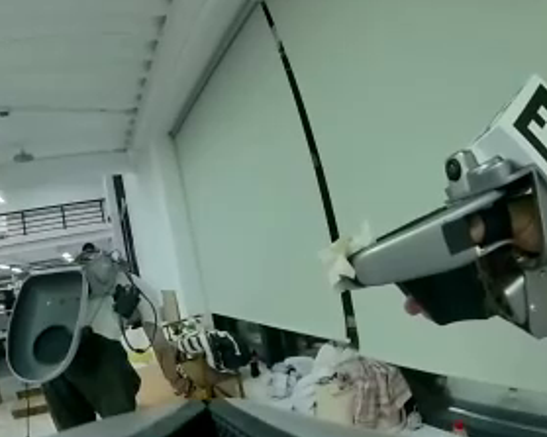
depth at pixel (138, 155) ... 3.4 m
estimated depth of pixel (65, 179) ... 3.1 m
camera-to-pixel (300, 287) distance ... 1.6 m
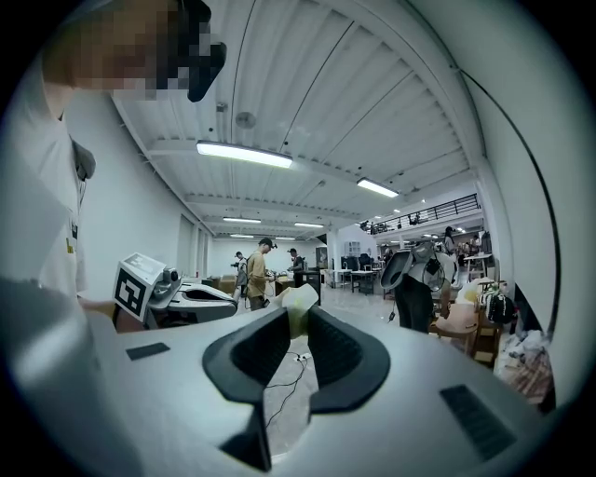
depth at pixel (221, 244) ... 5.1 m
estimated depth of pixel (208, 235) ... 5.0 m
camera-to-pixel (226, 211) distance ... 4.4 m
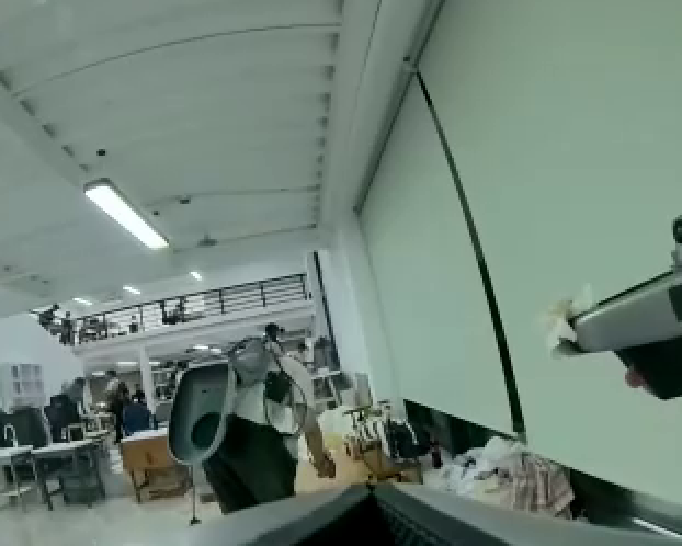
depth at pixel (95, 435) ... 3.8 m
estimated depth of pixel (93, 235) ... 3.1 m
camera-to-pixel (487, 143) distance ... 1.2 m
